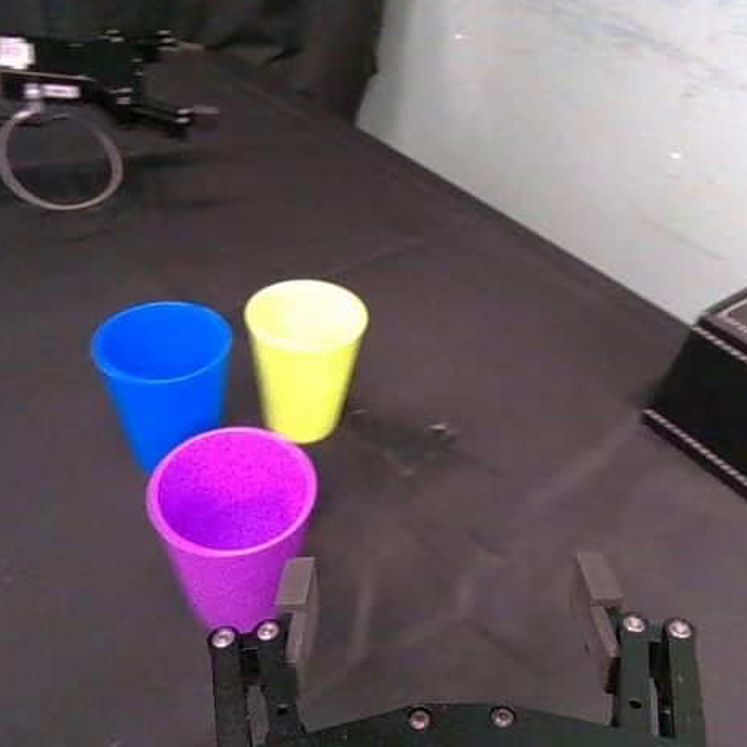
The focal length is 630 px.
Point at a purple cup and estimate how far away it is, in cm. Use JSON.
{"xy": [234, 515], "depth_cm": 30.5}
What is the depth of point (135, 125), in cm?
47.6
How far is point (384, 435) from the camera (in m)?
0.398
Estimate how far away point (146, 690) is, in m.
0.266
